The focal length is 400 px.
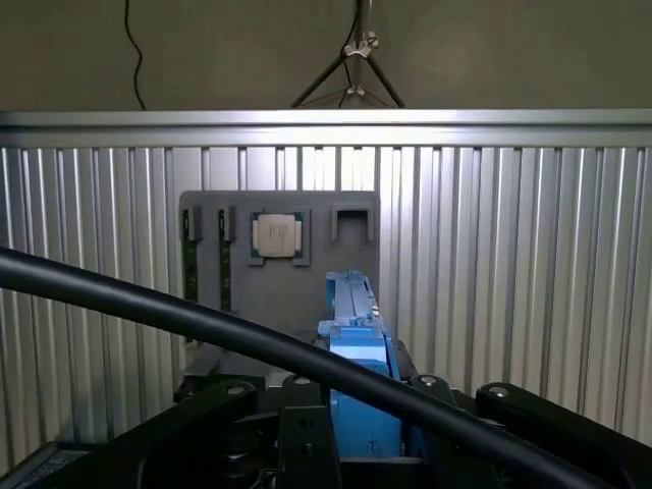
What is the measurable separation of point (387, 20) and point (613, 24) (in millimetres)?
694

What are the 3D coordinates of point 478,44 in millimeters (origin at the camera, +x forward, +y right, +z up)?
(1237, 475, 638)

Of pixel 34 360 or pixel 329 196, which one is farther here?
pixel 34 360

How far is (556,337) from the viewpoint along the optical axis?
416 millimetres

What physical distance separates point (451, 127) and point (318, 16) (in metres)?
1.023

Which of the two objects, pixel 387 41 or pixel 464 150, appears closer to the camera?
pixel 464 150

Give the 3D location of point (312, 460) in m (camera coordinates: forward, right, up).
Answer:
(0.073, -0.002, -0.039)

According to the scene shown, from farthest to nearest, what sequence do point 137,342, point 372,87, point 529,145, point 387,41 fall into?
point 387,41 → point 372,87 → point 137,342 → point 529,145

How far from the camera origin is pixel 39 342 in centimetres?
44.7

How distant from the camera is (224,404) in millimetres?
96

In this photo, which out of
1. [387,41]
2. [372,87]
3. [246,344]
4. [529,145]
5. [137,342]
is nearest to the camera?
[246,344]

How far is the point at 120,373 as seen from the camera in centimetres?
44.5

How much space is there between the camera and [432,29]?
1240 mm

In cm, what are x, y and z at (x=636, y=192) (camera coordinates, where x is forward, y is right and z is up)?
(40.1, 31.5, 5.8)

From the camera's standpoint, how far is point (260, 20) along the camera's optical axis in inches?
48.60

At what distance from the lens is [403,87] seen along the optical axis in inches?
49.21

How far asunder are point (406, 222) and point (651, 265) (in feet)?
0.832

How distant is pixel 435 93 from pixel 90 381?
118.9cm

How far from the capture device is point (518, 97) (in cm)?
123.7

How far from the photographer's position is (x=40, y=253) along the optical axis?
43.4 centimetres

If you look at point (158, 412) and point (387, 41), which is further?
point (387, 41)

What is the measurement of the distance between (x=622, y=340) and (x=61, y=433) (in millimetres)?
626

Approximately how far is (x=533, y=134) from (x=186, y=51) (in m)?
1.177
